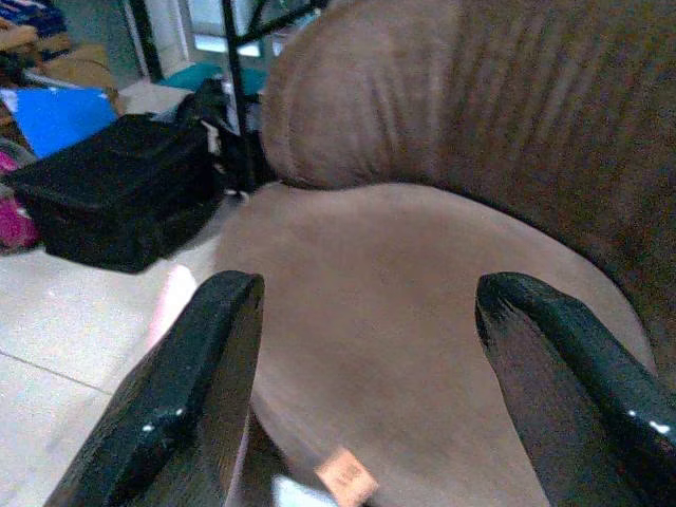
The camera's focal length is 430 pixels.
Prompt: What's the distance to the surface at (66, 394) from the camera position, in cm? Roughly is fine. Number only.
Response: 88

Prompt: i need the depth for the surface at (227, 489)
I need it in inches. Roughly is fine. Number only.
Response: 3

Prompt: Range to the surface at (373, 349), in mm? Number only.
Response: 514

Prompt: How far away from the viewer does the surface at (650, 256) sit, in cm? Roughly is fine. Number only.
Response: 56

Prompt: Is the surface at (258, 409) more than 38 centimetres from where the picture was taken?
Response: Yes

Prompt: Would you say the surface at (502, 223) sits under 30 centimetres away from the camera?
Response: No

